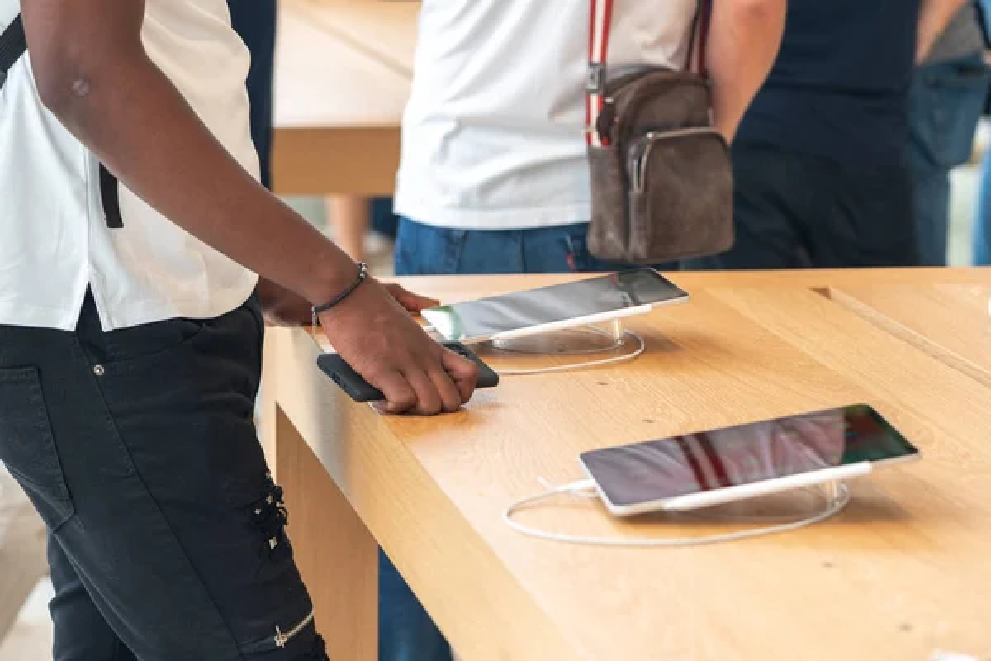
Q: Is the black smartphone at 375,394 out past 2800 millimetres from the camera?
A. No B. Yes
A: A.
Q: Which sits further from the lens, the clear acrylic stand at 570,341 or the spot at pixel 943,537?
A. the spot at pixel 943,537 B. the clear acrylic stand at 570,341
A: B.
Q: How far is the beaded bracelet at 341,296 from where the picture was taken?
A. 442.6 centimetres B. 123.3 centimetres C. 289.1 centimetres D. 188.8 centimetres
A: D.
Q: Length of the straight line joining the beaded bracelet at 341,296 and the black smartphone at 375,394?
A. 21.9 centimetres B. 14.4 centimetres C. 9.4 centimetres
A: C.
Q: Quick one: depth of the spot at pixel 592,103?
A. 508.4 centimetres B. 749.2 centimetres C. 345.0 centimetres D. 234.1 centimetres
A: D.
